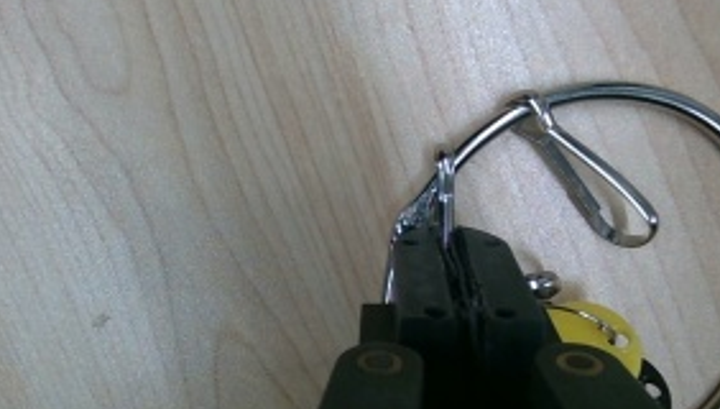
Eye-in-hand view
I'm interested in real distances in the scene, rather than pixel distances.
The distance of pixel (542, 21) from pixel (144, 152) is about 82 millimetres.
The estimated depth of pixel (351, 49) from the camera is 109 millimetres.
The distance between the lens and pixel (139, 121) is 112 millimetres.
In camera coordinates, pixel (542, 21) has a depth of 106 millimetres.
